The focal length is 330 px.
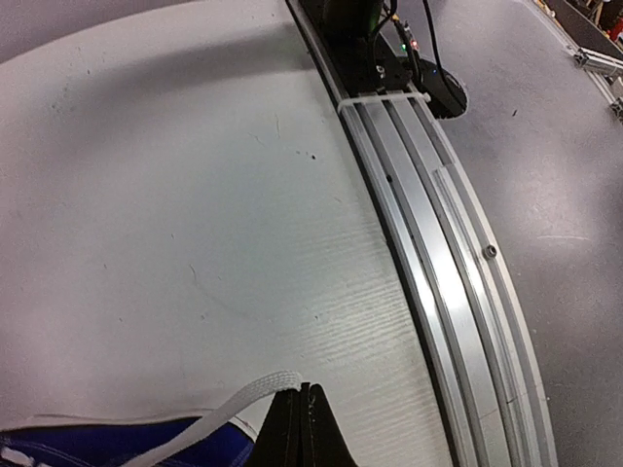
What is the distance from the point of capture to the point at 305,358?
0.22 m

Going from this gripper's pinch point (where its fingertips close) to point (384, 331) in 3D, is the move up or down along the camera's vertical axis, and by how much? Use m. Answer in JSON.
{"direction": "down", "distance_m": 0.023}

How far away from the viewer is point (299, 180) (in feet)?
0.88

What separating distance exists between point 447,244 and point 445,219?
22mm

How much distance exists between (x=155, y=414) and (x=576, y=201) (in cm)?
44.6

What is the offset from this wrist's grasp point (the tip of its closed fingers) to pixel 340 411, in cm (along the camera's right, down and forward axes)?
(2.5, 7.4, 11.0)

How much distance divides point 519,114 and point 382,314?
0.973ft

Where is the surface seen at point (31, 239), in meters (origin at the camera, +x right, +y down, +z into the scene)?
(-0.241, 0.011, 0.226)

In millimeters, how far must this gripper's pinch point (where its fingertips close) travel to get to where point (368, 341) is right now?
141

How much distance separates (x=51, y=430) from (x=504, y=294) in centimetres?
35.6

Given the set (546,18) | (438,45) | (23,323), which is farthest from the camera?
(546,18)

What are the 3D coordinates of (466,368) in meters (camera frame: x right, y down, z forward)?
(0.120, 0.103, 0.209)

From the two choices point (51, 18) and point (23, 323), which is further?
point (51, 18)

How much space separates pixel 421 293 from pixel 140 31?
43.0cm

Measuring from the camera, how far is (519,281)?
0.785ft

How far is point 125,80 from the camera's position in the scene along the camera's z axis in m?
0.30

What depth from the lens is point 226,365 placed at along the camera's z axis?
0.21 m

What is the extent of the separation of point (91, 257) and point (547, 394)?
392 millimetres

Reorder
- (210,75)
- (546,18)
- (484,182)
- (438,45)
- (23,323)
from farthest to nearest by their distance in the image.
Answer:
(546,18)
(438,45)
(210,75)
(484,182)
(23,323)

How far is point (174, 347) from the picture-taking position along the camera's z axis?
21.0 cm

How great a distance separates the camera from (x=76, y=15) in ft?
1.10

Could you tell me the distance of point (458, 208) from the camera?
25.7 cm

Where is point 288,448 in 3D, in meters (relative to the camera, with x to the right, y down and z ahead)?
(-0.003, 0.048, 0.062)

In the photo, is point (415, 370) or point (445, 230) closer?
point (415, 370)

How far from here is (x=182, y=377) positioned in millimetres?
202

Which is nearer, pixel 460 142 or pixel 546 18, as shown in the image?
pixel 460 142

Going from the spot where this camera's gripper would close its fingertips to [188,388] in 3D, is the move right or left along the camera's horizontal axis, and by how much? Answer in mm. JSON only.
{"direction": "left", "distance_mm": 79}
